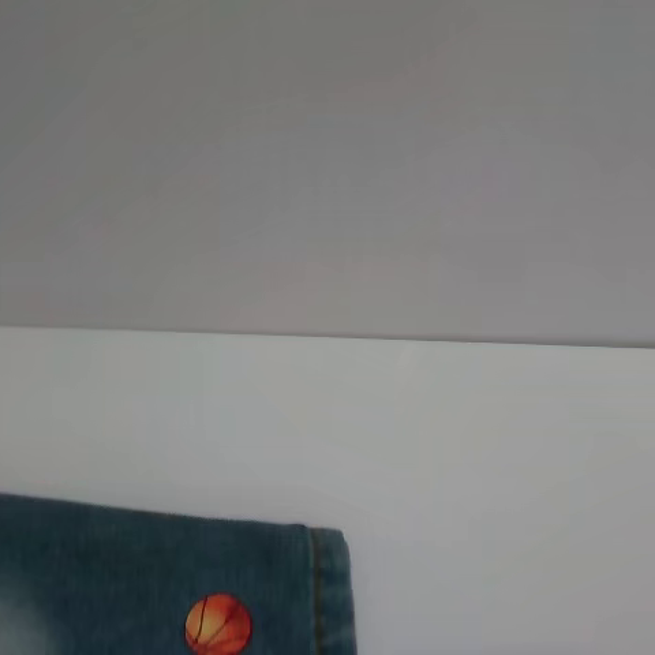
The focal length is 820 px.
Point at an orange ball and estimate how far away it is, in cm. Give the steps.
Location: (217, 624)
Edges: (186, 623), (250, 623)
Size in the image = 250 - 186 = 64 px
Actual size ≈ 2.6 cm
Depth = focal length * actual size / size in the image = 820 * 2.6 / 64 = 33.3 cm
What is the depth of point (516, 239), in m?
0.427
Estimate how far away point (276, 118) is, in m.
0.364
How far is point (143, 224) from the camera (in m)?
0.405
